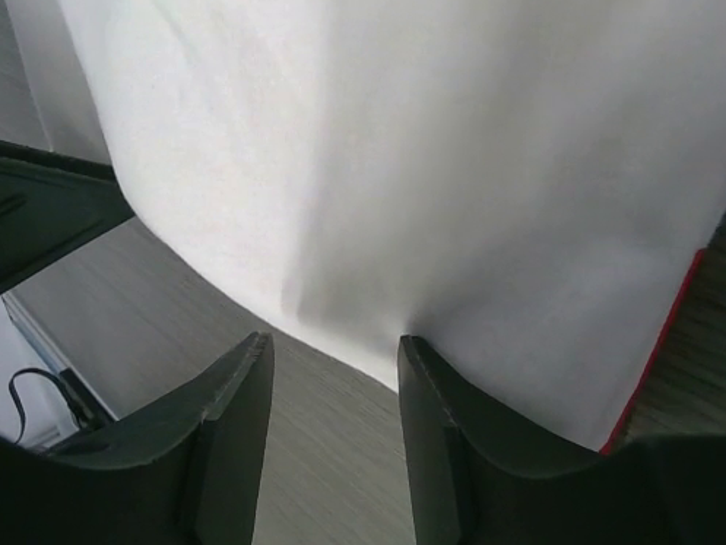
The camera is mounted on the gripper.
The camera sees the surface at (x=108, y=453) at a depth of 7 centimetres.
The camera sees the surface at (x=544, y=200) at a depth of 11 centimetres.
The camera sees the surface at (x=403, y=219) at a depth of 13 centimetres.
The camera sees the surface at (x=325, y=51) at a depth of 12 centimetres.
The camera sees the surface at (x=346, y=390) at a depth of 19 centimetres.
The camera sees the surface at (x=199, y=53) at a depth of 15 centimetres.
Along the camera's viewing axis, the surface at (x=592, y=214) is 10 centimetres out.
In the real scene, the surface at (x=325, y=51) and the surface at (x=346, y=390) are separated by 11 centimetres, point to point.
